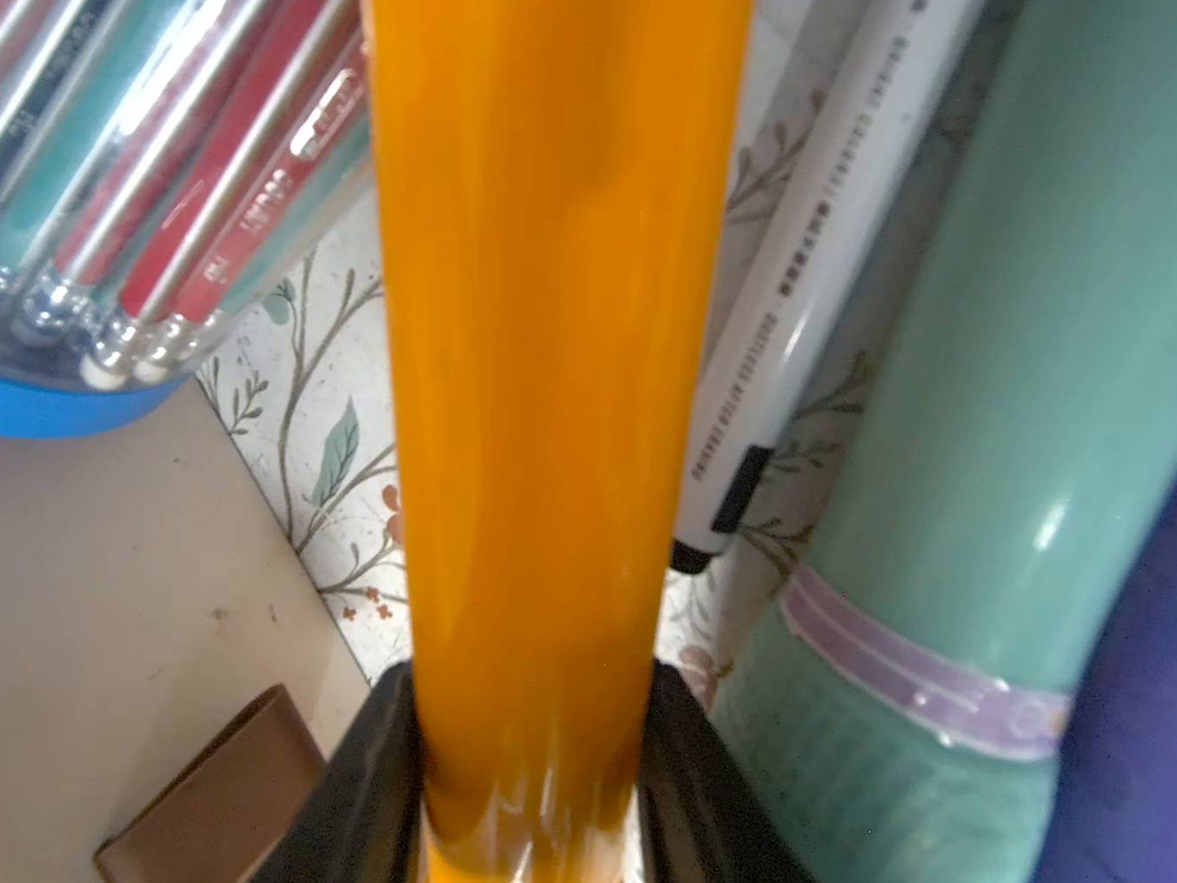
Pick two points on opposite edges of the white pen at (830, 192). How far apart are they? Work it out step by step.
True size ~ 1.5 cm
Edge pixels: (793, 175), (882, 217)
Size in pixels = sqrt((882 - 793)**2 + (217 - 175)**2) = 98 px
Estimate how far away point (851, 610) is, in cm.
8.1
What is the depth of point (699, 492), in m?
0.105
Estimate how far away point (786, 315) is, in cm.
10.0
